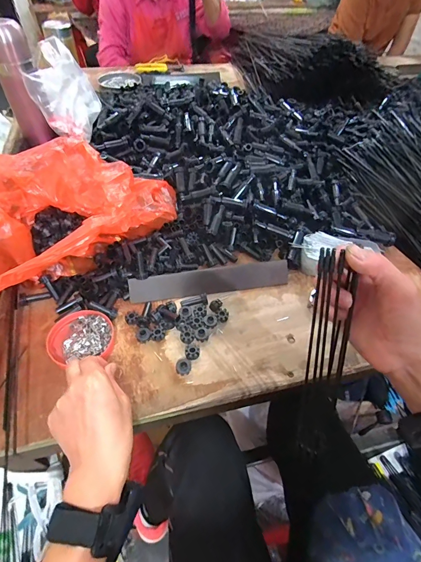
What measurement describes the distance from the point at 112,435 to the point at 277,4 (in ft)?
9.424

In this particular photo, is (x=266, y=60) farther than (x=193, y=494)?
Yes

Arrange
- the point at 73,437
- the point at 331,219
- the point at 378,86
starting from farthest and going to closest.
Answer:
1. the point at 378,86
2. the point at 331,219
3. the point at 73,437

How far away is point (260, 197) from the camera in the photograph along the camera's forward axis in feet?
1.841

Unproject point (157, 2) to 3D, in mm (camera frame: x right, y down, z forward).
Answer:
(-205, -1081, 1234)

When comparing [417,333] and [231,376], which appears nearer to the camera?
[417,333]

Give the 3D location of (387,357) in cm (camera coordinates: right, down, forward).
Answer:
(15.6, 6.7, 28.0)

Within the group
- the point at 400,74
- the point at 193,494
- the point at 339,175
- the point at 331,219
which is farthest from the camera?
the point at 400,74

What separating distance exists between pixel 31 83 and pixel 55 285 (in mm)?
350

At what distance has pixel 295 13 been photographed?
2.178m

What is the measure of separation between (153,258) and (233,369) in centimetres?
19.9

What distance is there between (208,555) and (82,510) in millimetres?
228

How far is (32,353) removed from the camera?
0.410 meters

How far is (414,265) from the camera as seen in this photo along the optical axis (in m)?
0.534

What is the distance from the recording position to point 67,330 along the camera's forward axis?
433 millimetres

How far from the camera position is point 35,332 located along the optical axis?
1.413 ft

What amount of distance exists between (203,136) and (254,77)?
48.1cm

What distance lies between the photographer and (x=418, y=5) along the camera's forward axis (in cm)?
135.1

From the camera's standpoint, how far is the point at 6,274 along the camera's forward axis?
0.386m

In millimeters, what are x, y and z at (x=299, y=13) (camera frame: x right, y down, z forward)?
(603, -1816, 2162)

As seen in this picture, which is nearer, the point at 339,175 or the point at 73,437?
the point at 73,437

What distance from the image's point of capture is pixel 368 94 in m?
0.962

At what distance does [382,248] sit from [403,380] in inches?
13.29
